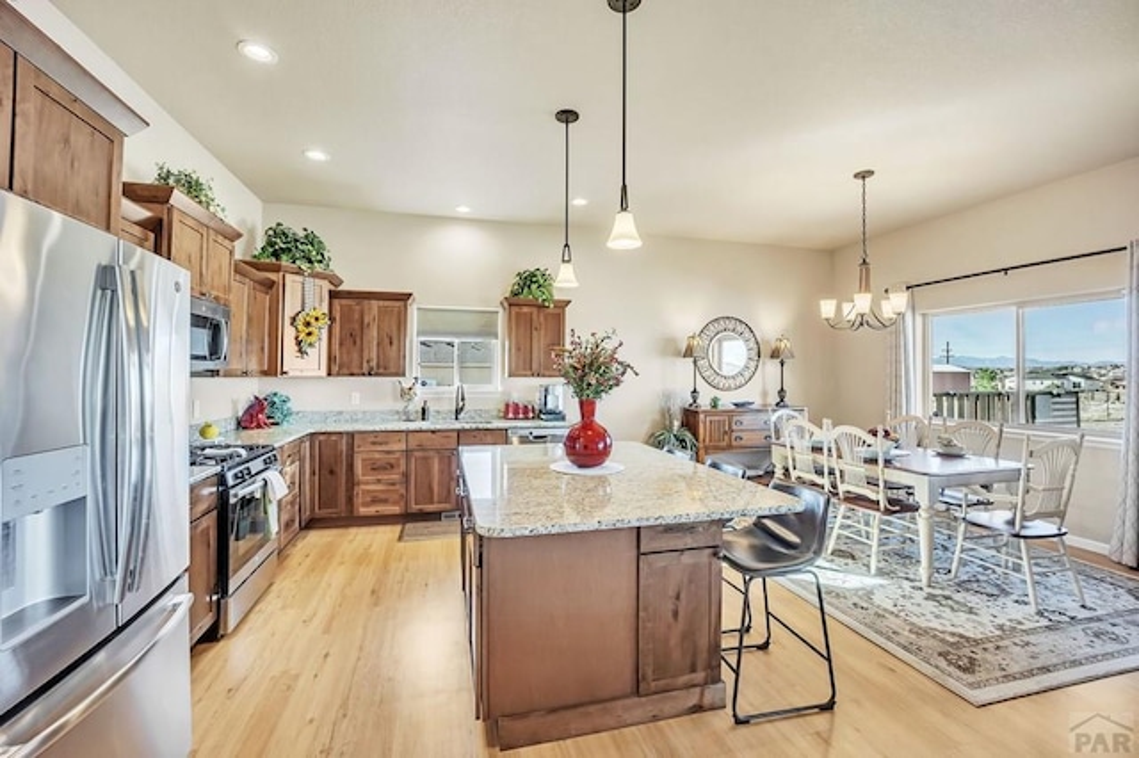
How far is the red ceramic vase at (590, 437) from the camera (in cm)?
263.7
